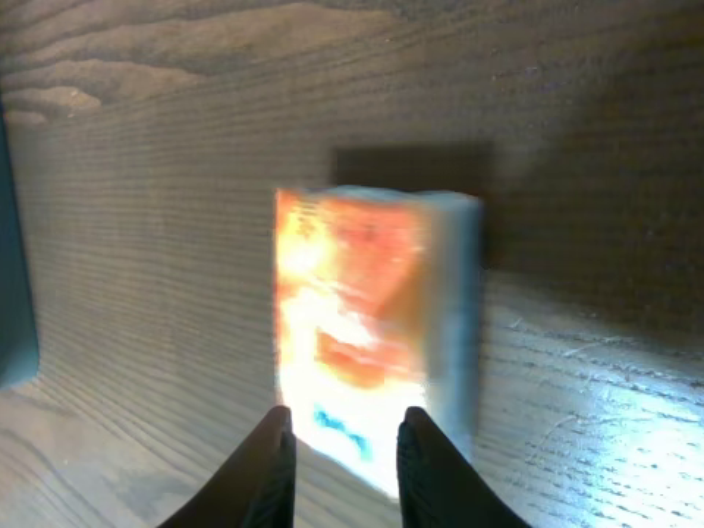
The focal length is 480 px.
Question: How much farther into the scene does pixel (663, 489) lie than pixel (276, 458)? Tell me briefly.
Answer: By about 3.1 cm.

Question: Let me know the depth of pixel (66, 390). Tell me briefly.
Answer: Depth: 30.6 cm.

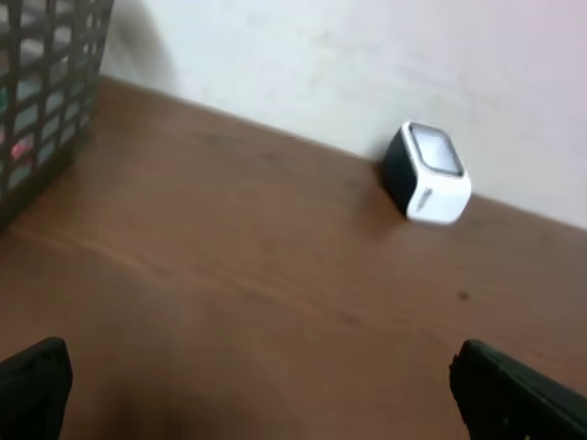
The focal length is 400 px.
Question: How much farther into the scene does pixel (341, 78) lie than pixel (3, 252)? Tell me briefly.
Answer: By about 30.4 cm.

Question: Let me know the depth of pixel (385, 395). Tell me briefly.
Answer: Depth: 30.1 cm.

